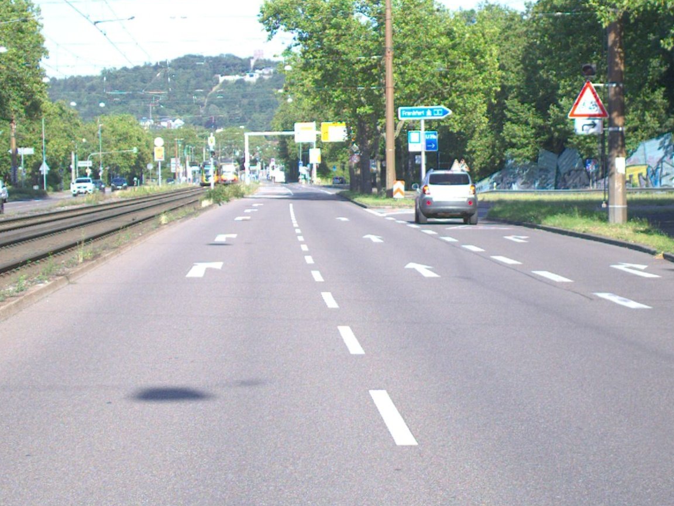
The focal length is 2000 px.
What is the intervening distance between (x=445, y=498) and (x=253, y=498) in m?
0.89

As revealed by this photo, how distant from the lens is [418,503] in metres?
9.27

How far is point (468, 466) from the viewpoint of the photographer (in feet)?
33.8

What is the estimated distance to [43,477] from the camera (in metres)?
9.94

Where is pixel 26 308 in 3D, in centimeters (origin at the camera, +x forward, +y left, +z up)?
(2164, 335, -60)

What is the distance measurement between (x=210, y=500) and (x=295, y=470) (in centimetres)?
102

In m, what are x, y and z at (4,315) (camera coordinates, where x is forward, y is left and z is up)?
(19.98, 3.30, -0.62)

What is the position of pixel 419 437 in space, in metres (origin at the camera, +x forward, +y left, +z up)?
(11.46, -0.47, -1.04)

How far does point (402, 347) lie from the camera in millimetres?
17391

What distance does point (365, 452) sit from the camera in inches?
423

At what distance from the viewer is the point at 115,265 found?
31.2 m

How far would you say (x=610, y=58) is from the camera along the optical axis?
66.8 m

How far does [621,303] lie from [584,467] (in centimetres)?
1290

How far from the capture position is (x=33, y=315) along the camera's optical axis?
67.7 feet

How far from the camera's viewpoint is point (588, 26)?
67018 millimetres
